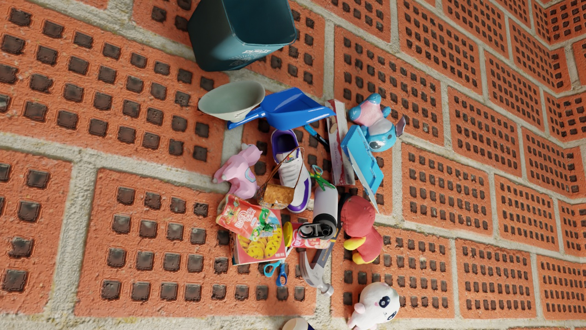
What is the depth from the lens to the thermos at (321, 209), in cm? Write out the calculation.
Opposite edges: (319, 185), (319, 238)
True size parallel to the image plane ≈ 14.4 cm
Size in the image = 238 − 185 = 53 px
Focal length ≈ 420 px
Depth = focal length × true size ÷ size in the image = 420 × 14.4 ÷ 53 = 114.1 cm
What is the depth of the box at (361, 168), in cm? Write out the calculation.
Opposite edges: (343, 138), (379, 212)
True size parallel to the image plane ≈ 25.5 cm
Size in the image = √((379 − 343)² + (212 − 138)²) = 82 px
Depth = focal length × true size ÷ size in the image = 420 × 25.5 ÷ 82 = 130.6 cm
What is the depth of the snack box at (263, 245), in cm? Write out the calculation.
Opposite edges: (229, 242), (282, 233)
True size parallel to the image plane ≈ 13.7 cm
Size in the image = √((282 − 229)² + (242 − 233)²) = 54 px
Depth = focal length × true size ÷ size in the image = 420 × 13.7 ÷ 54 = 106.6 cm
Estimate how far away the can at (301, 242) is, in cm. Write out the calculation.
Opposite edges: (283, 236), (330, 239)
True size parallel to the image plane ≈ 12.6 cm
Size in the image = √((330 − 283)² + (239 − 236)²) = 47 px
Depth = focal length × true size ÷ size in the image = 420 × 12.6 ÷ 47 = 112.6 cm
